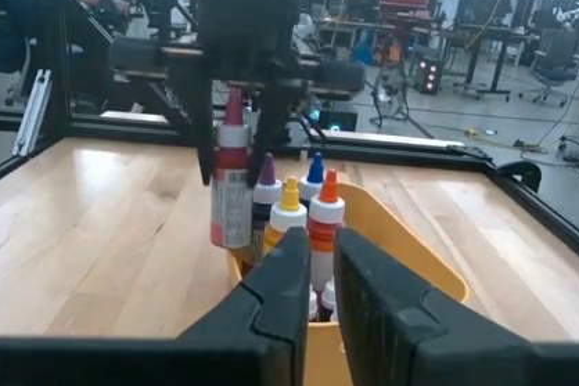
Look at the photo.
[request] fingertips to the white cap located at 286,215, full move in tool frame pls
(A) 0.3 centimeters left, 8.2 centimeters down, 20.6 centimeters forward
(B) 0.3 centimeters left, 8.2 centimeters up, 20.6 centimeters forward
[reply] (A) 0.3 centimeters left, 8.2 centimeters down, 20.6 centimeters forward
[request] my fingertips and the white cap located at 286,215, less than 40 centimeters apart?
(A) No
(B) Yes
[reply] (B) Yes
